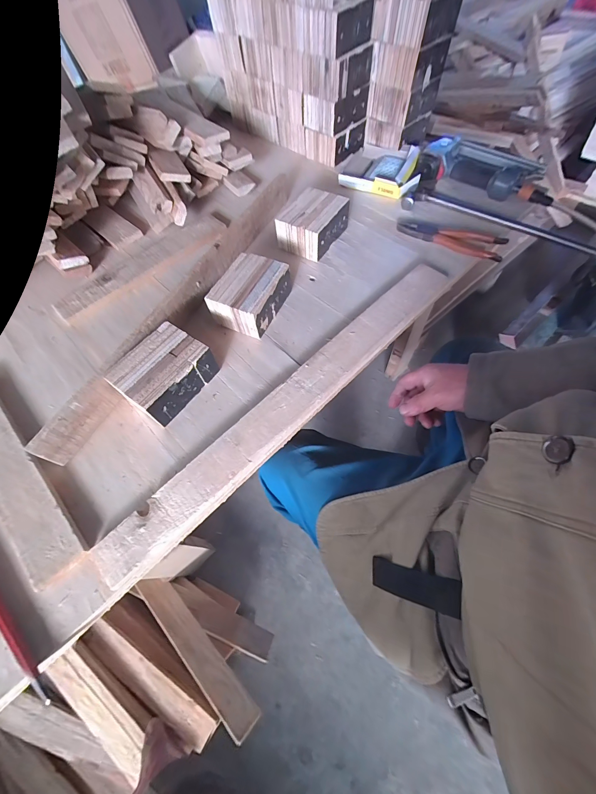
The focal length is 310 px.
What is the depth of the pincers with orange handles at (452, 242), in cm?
60.3
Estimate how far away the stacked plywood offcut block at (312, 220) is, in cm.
60.3
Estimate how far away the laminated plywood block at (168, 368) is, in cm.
45.9
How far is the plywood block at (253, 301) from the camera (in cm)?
52.8
